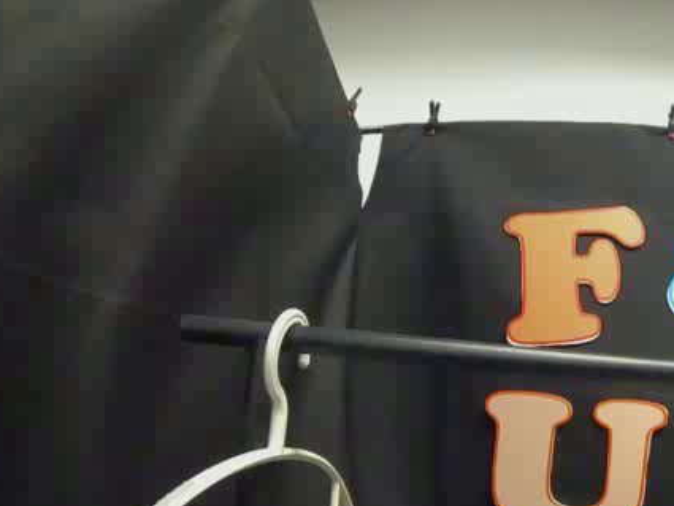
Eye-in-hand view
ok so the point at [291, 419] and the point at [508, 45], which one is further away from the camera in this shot point at [508, 45]
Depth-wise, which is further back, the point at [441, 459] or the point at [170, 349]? point at [441, 459]
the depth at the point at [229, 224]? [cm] 68.1
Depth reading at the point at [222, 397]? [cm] 63.3
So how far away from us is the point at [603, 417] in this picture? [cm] 67.2
